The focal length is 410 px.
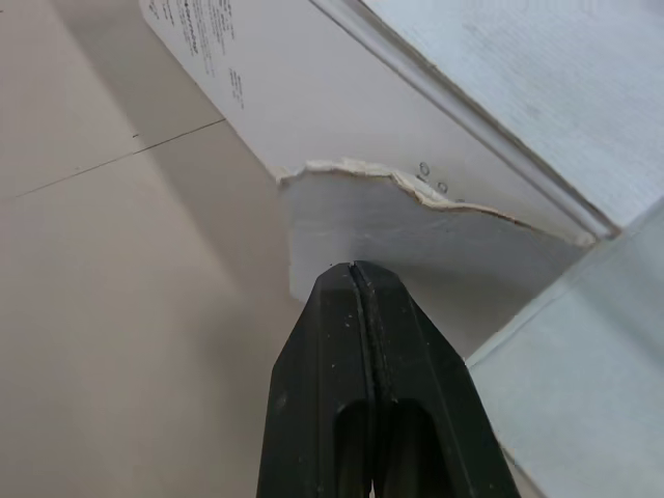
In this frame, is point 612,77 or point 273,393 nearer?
point 273,393

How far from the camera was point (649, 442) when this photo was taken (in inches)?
4.97

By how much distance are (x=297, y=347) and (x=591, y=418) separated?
0.379ft

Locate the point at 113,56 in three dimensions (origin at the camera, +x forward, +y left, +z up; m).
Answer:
(0.215, 0.117, 0.102)

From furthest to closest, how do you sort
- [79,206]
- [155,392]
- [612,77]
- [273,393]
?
[79,206] > [155,392] > [612,77] > [273,393]

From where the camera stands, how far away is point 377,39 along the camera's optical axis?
0.291 feet

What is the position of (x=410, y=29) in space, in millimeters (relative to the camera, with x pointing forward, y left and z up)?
(86, -16, 46)

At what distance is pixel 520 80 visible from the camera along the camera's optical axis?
0.081 m

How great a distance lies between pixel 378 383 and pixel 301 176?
0.050 m

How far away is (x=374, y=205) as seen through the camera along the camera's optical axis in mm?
86

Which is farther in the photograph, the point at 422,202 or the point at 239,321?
the point at 239,321

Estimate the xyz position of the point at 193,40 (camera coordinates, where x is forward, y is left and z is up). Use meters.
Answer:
(0.176, 0.061, 0.090)

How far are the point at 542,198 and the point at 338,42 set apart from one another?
0.059 m

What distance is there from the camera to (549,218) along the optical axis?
0.072m

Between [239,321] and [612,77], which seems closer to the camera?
[612,77]

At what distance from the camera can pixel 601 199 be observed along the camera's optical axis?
0.216 ft

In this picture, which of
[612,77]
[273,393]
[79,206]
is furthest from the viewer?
[79,206]

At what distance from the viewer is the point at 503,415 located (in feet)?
0.417

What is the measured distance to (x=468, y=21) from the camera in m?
0.091

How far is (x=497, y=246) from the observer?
7.7cm

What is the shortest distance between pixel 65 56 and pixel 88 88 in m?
0.033

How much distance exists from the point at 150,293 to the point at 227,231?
0.036 metres
